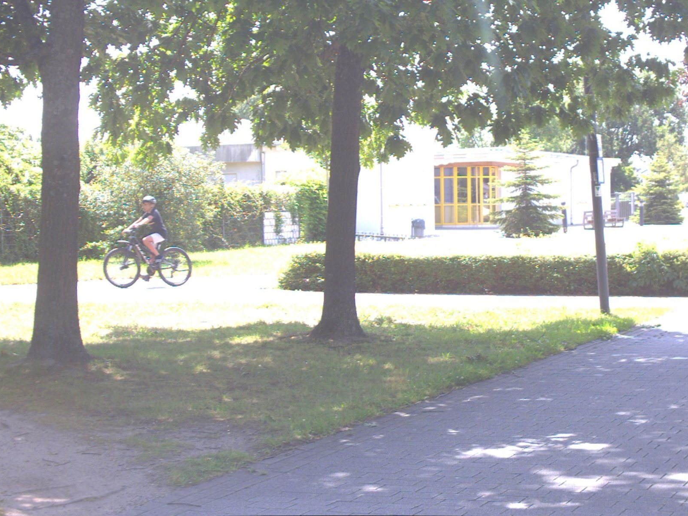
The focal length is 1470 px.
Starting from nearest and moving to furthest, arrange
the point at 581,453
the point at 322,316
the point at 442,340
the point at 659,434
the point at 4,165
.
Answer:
the point at 581,453, the point at 659,434, the point at 442,340, the point at 322,316, the point at 4,165

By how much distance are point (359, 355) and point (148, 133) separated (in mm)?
4708

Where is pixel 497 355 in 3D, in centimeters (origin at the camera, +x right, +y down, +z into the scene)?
(151, 95, 1449)

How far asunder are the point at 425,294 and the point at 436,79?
821 centimetres

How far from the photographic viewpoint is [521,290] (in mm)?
23632

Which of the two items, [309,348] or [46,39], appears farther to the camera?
[309,348]

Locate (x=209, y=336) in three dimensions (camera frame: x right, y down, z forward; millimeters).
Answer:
(-1469, 849, 16061)

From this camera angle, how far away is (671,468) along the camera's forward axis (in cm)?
860

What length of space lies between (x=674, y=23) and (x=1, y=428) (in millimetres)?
9108

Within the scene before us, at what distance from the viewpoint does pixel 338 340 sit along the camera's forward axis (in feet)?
50.5

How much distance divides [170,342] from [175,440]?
570cm

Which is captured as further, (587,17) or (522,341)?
(522,341)

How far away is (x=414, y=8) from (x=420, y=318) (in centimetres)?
796

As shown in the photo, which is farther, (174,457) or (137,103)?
(137,103)

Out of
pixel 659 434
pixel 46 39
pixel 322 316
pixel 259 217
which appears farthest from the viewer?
pixel 259 217

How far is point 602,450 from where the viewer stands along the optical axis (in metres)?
9.32

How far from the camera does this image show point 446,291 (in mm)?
23520

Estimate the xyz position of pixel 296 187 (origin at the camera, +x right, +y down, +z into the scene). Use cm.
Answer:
(-142, -212, 4427)

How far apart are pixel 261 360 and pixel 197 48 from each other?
4.58 meters

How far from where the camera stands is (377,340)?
50.8ft

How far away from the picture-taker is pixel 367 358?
14237mm

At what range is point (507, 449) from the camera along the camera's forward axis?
31.1 feet

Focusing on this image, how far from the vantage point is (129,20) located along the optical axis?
1641 centimetres
